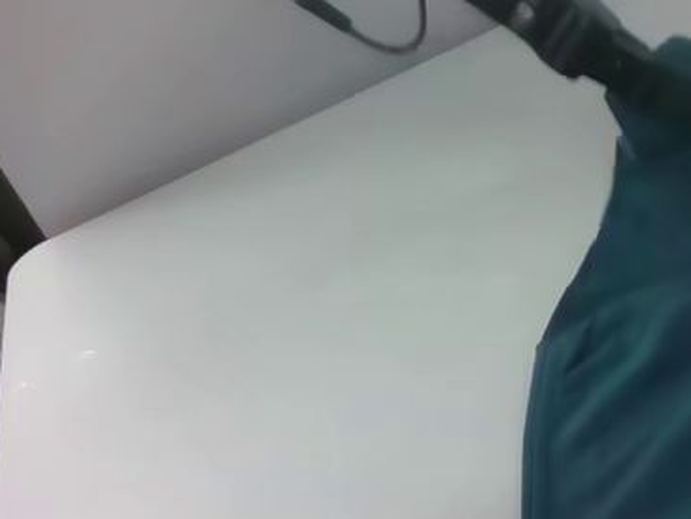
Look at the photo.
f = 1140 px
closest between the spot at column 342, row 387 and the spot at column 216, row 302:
the spot at column 342, row 387
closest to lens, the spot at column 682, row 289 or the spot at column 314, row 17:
the spot at column 682, row 289
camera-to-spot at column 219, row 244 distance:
68.6 centimetres
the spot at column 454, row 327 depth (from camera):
52.6 centimetres
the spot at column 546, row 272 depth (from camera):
53.2 centimetres
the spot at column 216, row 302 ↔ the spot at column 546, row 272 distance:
19.2 centimetres
